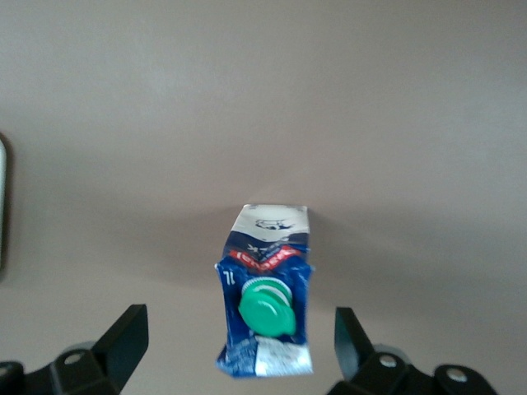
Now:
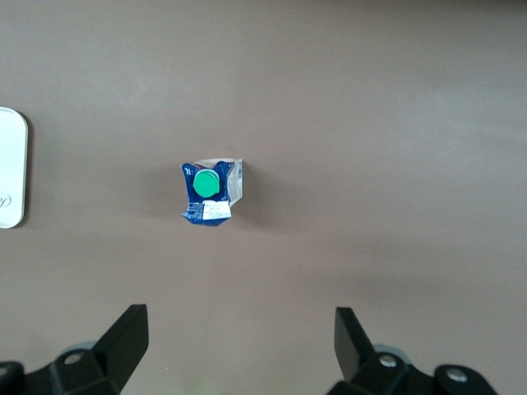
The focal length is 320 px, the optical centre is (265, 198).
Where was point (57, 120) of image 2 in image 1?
[44, 141]
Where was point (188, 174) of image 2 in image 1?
[231, 282]
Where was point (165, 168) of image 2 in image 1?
[194, 215]
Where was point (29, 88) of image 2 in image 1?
[6, 94]
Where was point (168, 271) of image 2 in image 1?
[193, 358]
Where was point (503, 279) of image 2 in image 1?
out of view
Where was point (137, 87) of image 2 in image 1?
[156, 95]
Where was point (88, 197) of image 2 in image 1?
[86, 250]
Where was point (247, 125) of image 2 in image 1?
[321, 157]
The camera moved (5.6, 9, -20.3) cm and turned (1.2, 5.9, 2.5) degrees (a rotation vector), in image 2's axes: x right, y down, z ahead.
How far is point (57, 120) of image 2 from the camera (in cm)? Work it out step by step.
Same point in image 1: (44, 141)
Lens distortion: small
Corrected for the turn = (44, 141) rotated by (-1.2, -5.9, -2.5) degrees = (-10, 155)
Disparity in x = -10 - 57 = -67 px
Pixels from centre = -10 - 265 = -275 px
Depth = (focal length * move right - pixels from centre * move ahead) / disparity = (320 * 5.6 - (-275) * (-20.3)) / (-67) = (1792 - 5582.5) / (-67) = -3790.5 / (-67) = 56.6 cm
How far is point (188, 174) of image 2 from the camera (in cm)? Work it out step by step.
Same point in image 1: (231, 282)
Lens distortion: small
Corrected for the turn = (231, 282) rotated by (-1.2, -5.9, -2.5) degrees = (201, 293)
Disparity in y = 293 - 174 = 119 px
Pixels from centre = 293 - 198 = 95 px
Depth = (focal length * move down - pixels from centre * move ahead) / disparity = (320 * 9 - 95 * (-20.3)) / 119 = (2880 - (-1928.5)) / 119 = 4808.5 / 119 = 40.4 cm
